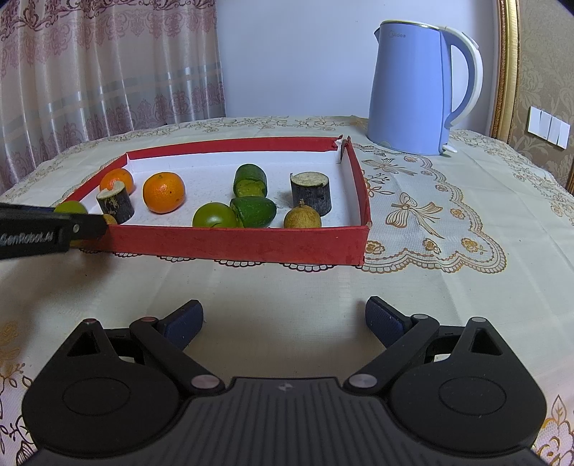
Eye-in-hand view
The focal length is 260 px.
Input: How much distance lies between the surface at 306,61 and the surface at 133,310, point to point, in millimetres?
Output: 1129 millimetres or so.
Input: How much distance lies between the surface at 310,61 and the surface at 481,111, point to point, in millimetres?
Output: 700 millimetres or so.
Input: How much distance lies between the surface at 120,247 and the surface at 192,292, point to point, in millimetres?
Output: 87 millimetres or so.
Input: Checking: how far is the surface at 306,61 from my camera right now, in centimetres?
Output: 94.3 centimetres or so.
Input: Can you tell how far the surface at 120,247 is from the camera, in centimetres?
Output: The surface at 120,247 sits about 19.9 centimetres away.
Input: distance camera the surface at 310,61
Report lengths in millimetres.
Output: Looks like 935 millimetres.
